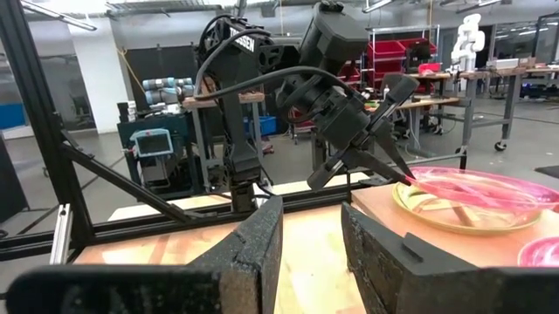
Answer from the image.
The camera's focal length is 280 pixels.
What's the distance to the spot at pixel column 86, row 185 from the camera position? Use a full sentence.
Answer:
The depth of the spot at pixel column 86, row 185 is 10.7 feet.
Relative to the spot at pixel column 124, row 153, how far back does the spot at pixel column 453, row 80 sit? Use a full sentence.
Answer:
Seen from the camera, the spot at pixel column 453, row 80 lies further off than the spot at pixel column 124, row 153 by about 1.9 feet.
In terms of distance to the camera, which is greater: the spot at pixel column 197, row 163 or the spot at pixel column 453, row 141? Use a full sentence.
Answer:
Given the spot at pixel column 197, row 163 and the spot at pixel column 453, row 141, the farther one from the lens is the spot at pixel column 453, row 141.
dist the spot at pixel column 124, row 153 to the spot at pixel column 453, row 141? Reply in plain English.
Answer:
Straight-line distance, the spot at pixel column 124, row 153 to the spot at pixel column 453, row 141: 12.4 feet.
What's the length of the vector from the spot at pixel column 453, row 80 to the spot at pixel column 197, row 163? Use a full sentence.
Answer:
Between the spot at pixel column 453, row 80 and the spot at pixel column 197, row 163, the distance is 9.5 feet.
